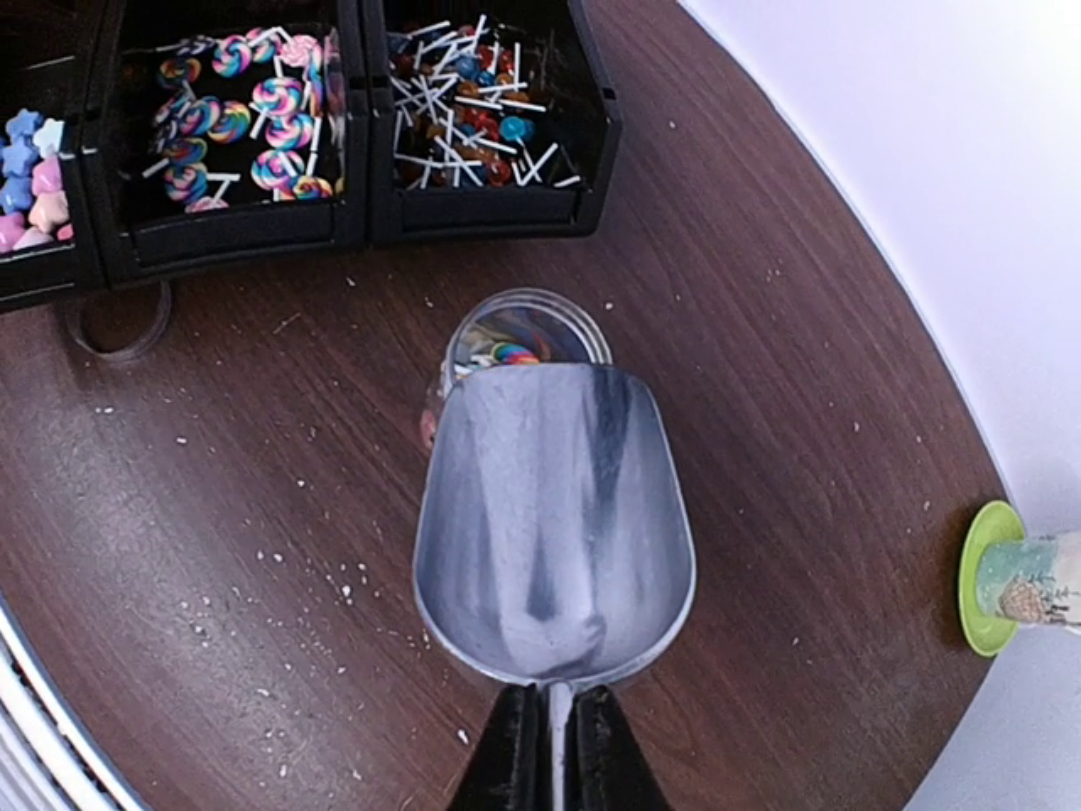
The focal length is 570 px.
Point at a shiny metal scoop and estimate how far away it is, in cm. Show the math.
Position in the image: (553, 565)
Opposite edges: (423, 506), (691, 543)
Size in the image = sqrt((691 - 423)**2 + (543 - 506)**2) = 271 px
True size ~ 6.0 cm
Depth = focal length * true size / size in the image = 570 * 6.0 / 271 = 12.6 cm
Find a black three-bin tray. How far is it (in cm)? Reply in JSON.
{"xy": [233, 127], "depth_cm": 24.5}
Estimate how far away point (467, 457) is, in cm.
13.8
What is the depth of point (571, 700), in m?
0.083
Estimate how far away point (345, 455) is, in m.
0.292
